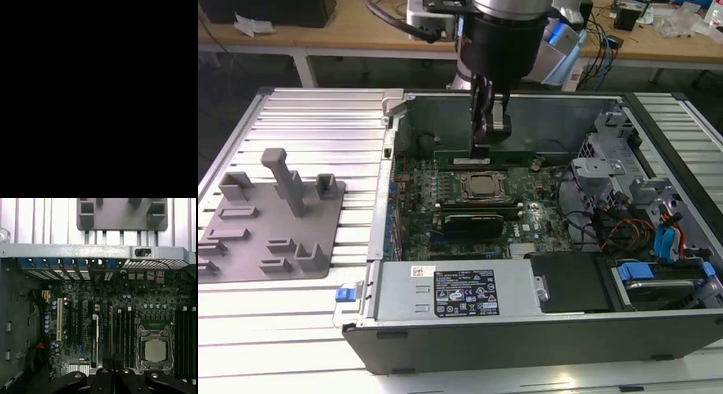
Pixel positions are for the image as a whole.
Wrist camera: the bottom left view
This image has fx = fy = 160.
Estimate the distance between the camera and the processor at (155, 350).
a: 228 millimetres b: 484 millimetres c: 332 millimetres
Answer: c
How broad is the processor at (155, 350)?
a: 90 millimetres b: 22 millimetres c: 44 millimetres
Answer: c
